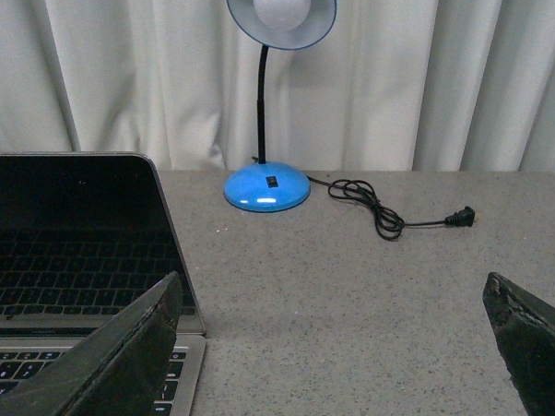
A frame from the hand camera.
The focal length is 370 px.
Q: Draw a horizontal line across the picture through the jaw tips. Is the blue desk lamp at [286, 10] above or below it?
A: The blue desk lamp at [286, 10] appears above the jaw tips in the picture.
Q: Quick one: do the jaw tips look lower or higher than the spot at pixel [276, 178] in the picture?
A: In the picture, the jaw tips appear lower than the spot at pixel [276, 178].
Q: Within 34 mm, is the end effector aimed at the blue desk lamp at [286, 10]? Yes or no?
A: No
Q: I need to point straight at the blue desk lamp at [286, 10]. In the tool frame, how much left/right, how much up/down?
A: Shift 1.8 cm to the left and 5.0 cm up.
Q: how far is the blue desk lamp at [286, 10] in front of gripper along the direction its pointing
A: Looks like 32.7 cm.
